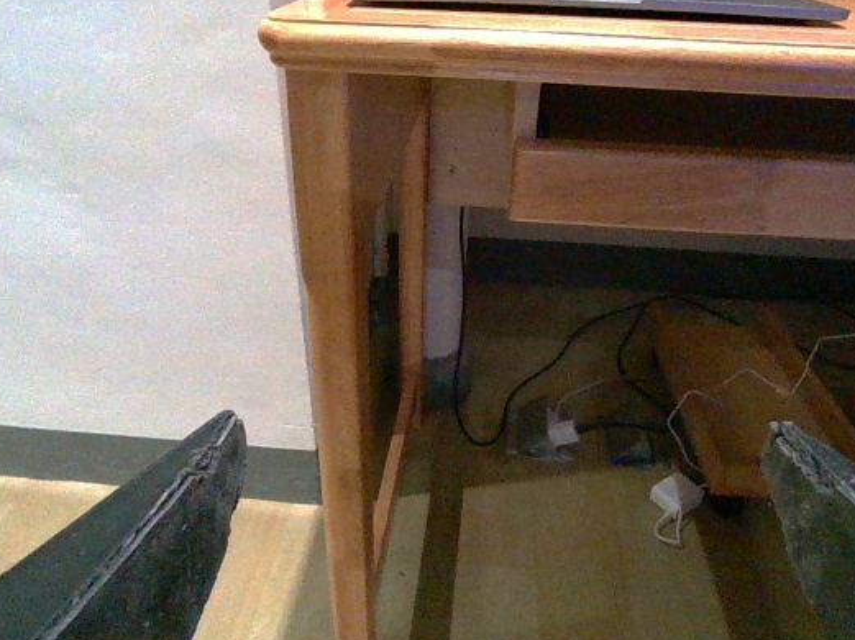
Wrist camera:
The left/right displacement of the desk leg @ (353, 122) relative to the tool tip is 2.5 inches to the left.
Looking through the camera, the desk leg @ (353, 122) is about 15.5 inches away.
